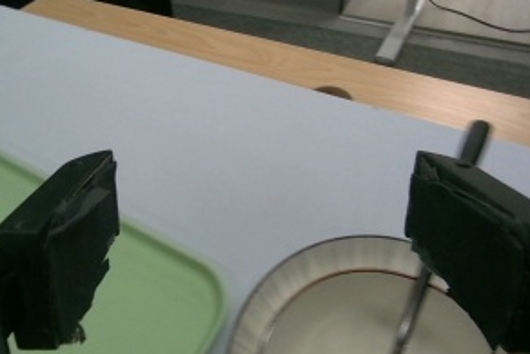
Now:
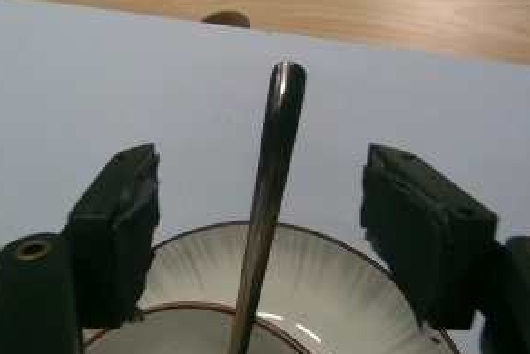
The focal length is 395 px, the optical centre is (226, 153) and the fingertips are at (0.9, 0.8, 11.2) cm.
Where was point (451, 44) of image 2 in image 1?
[520, 138]
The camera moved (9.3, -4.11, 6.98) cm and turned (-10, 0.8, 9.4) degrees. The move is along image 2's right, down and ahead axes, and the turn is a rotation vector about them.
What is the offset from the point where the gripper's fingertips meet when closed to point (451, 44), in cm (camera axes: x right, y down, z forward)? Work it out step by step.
Same point in image 1: (520, 138)
Lens distortion: small
With the camera's turn undone = (520, 138) rotated by (10, -0.8, -9.4) degrees = (509, 20)
Shift in x = 509 - 451 = 58 px
Pixels from centre = 509 - 226 = 283 px
Depth = (focal length * move right - pixels from centre * move ahead) / shift = (395 * 9.3 - 283 * 6.98) / 58 = (3673.5 - 1975.34) / 58 = 1698.16 / 58 = 29.3 cm
Right of the camera = (x - centre x) * depth / focal length = (451 - 226) * 29.3 / 395 = 16.7 cm
Down from the camera = (y - centre y) * depth / focal length = (44 - 153) * 29.3 / 395 = -8.1 cm
From the fingertips = (right, down, depth) - fingertips = (16.7, -8.1, 29.3) - (0.9, 0.8, 11.2) = (15.8, -8.9, 18.1) cm
Would closing now pinch that exact spot? no
